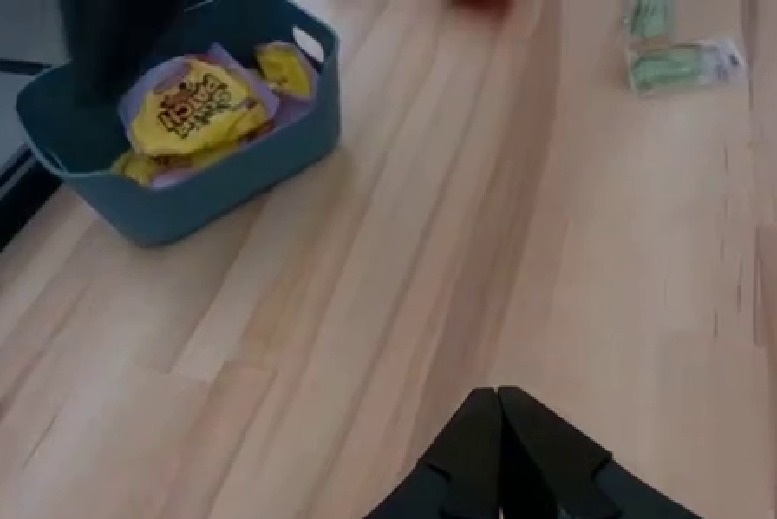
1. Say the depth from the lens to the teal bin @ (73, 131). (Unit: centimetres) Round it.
The teal bin @ (73, 131) sits about 30 cm away.
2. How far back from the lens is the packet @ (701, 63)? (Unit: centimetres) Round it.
Around 35 cm.
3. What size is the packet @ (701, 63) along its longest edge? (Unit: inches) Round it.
3 in.
